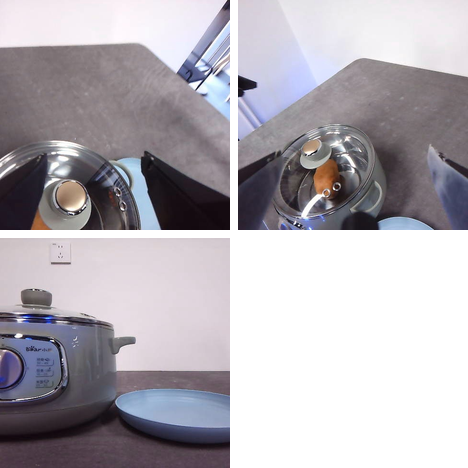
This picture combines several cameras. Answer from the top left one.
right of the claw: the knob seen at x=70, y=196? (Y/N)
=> N.
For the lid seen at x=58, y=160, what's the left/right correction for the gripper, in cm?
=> 6.4 cm left.
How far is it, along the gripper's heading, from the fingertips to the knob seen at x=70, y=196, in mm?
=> 101 mm.
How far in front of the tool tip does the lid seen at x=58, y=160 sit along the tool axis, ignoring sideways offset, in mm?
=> 215 mm.
